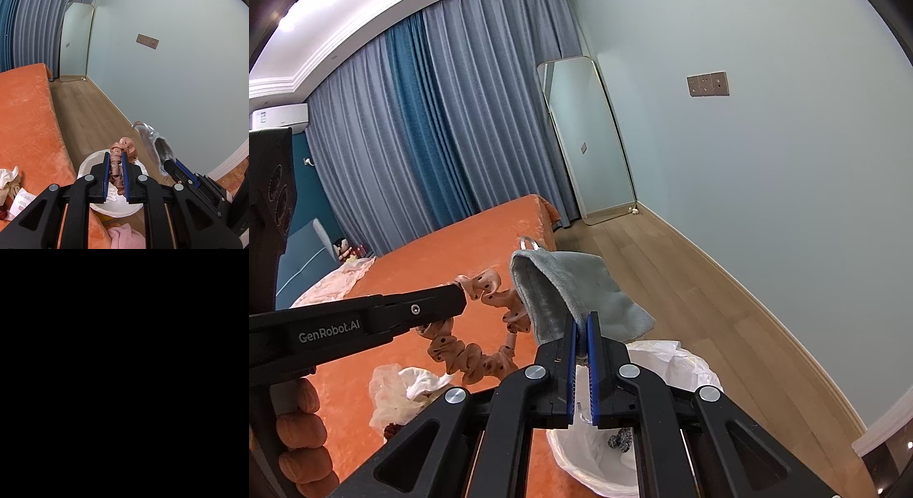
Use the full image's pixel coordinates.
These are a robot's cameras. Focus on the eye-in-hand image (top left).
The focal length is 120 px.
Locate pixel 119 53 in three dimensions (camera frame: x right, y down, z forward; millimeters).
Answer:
(-45, -808, 1177)

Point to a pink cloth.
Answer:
[124,237]

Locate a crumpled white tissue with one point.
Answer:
(5, 176)

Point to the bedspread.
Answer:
(10,115)

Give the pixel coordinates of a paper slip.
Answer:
[21, 203]

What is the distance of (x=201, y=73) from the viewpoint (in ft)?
2.045

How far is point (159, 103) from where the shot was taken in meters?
0.975

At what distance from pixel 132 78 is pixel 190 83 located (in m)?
0.611

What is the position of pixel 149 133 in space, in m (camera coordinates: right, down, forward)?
(0.032, 0.011, 0.148)

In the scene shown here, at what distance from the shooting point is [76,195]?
5.8 centimetres

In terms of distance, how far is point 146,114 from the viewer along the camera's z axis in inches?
44.55

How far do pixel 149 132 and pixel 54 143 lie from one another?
17.20 inches

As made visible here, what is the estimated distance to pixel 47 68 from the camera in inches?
43.27

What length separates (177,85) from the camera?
80.2 cm

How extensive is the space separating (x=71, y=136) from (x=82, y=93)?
82.2 centimetres

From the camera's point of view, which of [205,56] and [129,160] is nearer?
[129,160]

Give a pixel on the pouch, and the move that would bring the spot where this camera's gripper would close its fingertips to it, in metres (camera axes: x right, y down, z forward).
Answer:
[155,147], offset (0.053, -0.003, 0.025)

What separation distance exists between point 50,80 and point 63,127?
1.126m

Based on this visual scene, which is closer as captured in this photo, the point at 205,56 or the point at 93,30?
the point at 205,56

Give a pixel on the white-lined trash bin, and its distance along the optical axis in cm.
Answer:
(94,159), 42.0 cm

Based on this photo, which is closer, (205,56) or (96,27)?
(205,56)

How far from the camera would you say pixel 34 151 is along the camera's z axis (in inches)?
14.26

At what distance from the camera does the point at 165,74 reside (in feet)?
2.784
